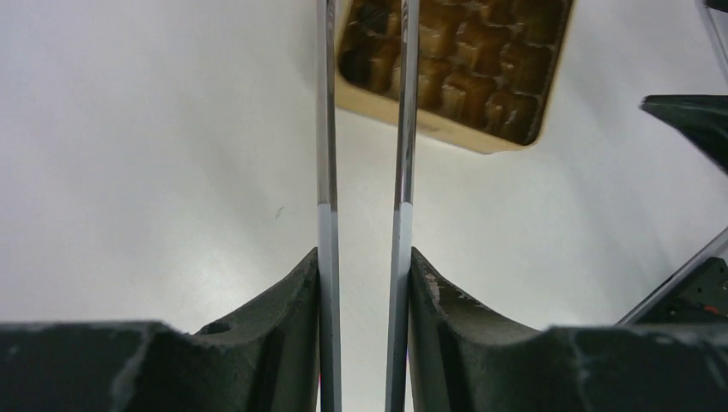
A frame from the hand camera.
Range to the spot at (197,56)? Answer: In camera coordinates, the spot at (197,56) has a depth of 0.287 metres.
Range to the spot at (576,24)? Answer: In camera coordinates, the spot at (576,24) has a depth of 0.371 metres.
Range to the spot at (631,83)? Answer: In camera coordinates, the spot at (631,83) has a depth of 0.392 metres.
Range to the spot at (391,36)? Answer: In camera coordinates, the spot at (391,36) has a depth of 0.280 metres.
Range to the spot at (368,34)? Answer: In camera coordinates, the spot at (368,34) has a depth of 0.275 metres.
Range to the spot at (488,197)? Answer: In camera coordinates, the spot at (488,197) has a depth of 0.357 metres.
